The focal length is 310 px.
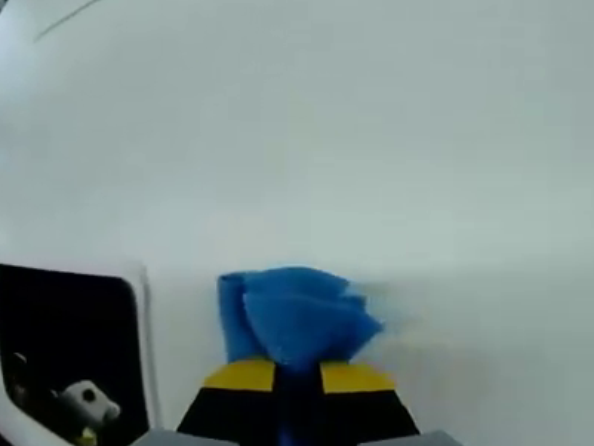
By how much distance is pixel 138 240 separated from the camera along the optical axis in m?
0.185

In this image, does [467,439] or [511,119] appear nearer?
[467,439]

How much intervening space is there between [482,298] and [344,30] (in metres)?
0.188

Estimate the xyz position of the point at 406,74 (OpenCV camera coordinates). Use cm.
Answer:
(6.9, -9.1, 17.0)

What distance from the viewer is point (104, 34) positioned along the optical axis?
0.767 ft

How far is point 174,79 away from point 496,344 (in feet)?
0.899

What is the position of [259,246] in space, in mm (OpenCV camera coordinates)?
(-20, 13, 170)

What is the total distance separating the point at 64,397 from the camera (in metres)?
0.174

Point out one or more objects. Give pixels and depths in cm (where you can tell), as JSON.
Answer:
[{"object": "mirror", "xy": [71, 351]}, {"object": "table", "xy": [412, 92], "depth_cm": 16.8}, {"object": "blue cloth", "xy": [294, 317], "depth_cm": 9.9}]

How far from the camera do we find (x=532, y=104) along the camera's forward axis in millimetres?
152

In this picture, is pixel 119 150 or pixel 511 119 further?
pixel 119 150

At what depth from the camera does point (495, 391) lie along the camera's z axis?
0.437 ft

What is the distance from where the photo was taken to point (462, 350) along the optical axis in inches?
5.58

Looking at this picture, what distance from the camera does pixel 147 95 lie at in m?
0.203

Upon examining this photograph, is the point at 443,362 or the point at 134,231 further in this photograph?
the point at 134,231

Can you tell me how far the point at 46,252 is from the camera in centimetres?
20.2

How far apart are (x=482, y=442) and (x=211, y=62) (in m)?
0.310

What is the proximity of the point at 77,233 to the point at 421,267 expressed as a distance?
23.7 centimetres
